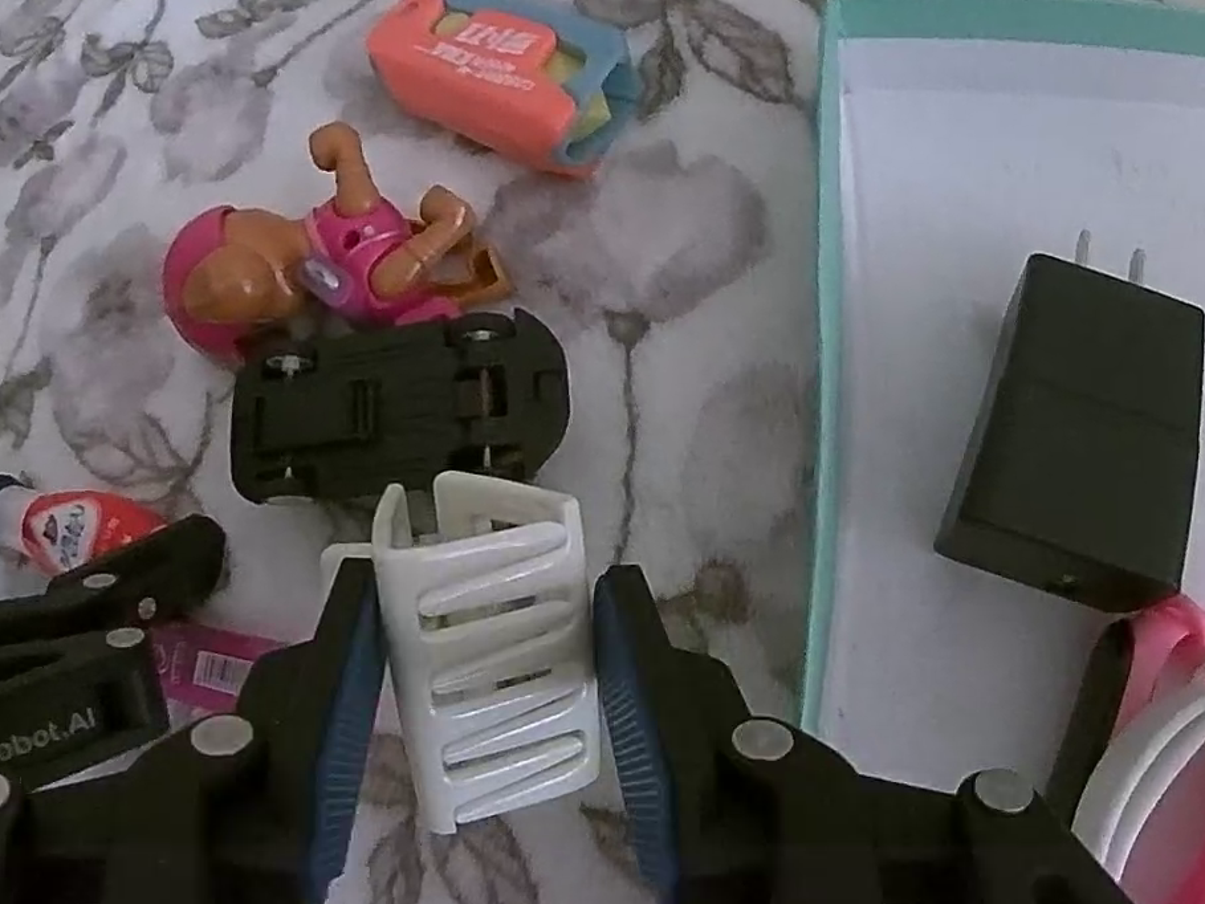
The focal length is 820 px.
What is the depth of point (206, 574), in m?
0.180
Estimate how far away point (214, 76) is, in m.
0.258
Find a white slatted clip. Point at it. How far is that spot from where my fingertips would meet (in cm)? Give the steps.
Where the fingertips would meet: at (488, 595), depth ≈ 12.9 cm
White slatted clip: at (484, 610), depth ≈ 10.6 cm
Forward = object depth − fingertip depth = 10.6 − 12.9 = -2.3 cm
Right of the fingertips ≈ -0.1 cm
Down from the fingertips ≈ -0.5 cm
Straight-line distance = √(forward² + right² + down²) = √((-2.3)² + (-0.1)² + (-0.5)²) = 2.4 cm
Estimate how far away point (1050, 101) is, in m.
0.145
